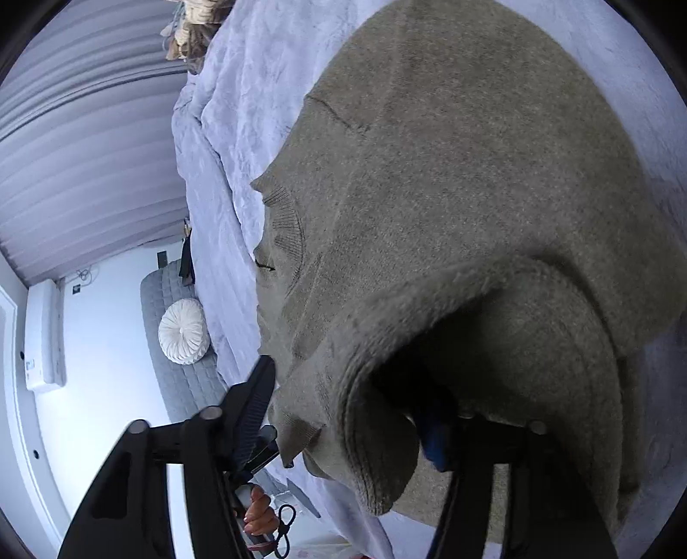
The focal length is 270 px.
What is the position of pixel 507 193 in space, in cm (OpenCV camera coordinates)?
(6.1, -3.3, 8.2)

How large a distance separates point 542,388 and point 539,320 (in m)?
0.030

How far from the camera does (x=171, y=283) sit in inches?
61.70

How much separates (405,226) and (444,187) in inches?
1.10

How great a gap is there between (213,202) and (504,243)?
2.004 feet

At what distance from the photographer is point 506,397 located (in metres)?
0.089

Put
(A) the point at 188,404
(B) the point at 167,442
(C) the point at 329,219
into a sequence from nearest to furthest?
1. (B) the point at 167,442
2. (C) the point at 329,219
3. (A) the point at 188,404

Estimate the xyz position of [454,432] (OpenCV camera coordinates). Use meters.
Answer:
(0.035, 0.046, 0.067)

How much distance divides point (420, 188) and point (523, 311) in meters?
0.067

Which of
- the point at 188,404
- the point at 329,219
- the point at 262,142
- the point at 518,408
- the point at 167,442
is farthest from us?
the point at 188,404

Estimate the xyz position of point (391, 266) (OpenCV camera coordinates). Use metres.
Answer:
(0.025, -0.007, 0.136)

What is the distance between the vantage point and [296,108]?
180 mm

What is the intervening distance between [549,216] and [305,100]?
6.26 inches

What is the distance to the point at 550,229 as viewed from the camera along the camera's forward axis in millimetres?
71

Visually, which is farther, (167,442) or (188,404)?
(188,404)

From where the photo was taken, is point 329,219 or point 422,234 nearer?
point 422,234

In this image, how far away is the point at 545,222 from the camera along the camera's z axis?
7.2 centimetres

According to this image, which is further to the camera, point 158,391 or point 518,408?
point 158,391

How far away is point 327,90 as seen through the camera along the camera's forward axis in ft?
0.443

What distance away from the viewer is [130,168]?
1184mm

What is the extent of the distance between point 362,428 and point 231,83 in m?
0.410

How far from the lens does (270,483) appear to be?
3.168 feet

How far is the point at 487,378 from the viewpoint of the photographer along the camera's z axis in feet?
0.310
